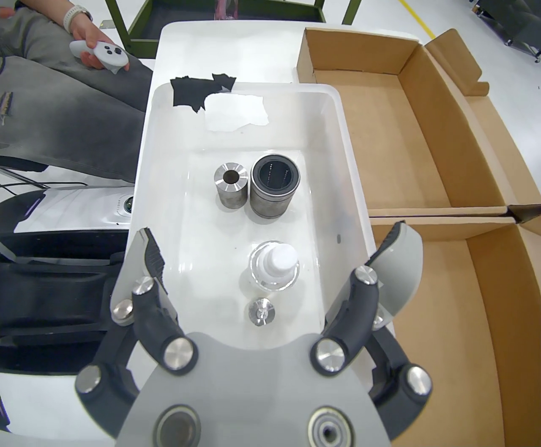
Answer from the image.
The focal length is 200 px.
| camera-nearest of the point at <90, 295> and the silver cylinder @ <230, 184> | the silver cylinder @ <230, 184> |
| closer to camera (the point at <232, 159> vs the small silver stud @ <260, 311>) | the small silver stud @ <260, 311> |
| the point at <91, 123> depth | 16.9 in |
